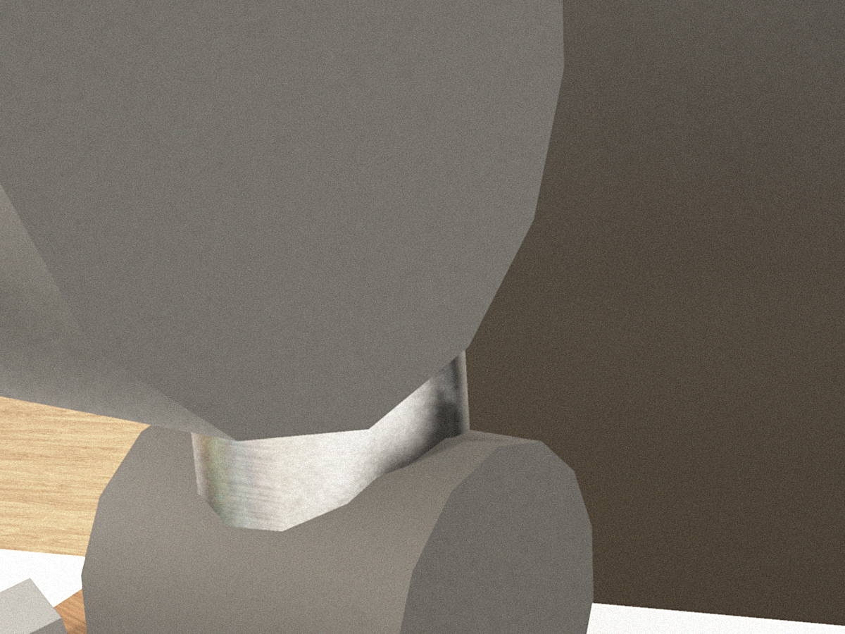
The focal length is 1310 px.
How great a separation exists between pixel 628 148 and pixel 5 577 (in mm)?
458

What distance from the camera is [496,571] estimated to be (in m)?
0.369

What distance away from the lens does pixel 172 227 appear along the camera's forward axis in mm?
136

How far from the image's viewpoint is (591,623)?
0.570 m

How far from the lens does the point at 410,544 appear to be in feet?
1.116

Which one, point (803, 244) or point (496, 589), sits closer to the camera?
point (496, 589)

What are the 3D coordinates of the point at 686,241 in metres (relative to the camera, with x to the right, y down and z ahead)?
(0.174, -0.050, 0.857)

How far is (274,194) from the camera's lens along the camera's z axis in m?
0.149

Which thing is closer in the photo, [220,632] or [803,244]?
[220,632]

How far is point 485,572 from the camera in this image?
0.364 metres

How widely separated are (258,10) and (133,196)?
2.7 cm

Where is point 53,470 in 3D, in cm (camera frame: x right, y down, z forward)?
(-61.0, 25.3, 215.7)

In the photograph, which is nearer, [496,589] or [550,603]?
[496,589]

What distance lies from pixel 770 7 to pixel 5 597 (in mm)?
533

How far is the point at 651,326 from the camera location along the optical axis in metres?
0.894

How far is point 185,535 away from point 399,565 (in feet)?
0.248

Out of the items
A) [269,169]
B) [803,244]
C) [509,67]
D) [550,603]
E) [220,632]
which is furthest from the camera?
[803,244]

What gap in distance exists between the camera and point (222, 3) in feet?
0.457

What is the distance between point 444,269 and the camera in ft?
0.585

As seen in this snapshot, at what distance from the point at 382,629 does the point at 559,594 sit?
8.5cm

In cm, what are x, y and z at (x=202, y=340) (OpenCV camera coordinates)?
(-2.4, 0.3, 14.1)

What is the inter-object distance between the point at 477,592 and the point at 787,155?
52.3 centimetres

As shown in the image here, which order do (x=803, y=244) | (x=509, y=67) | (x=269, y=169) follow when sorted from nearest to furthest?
1. (x=269, y=169)
2. (x=509, y=67)
3. (x=803, y=244)
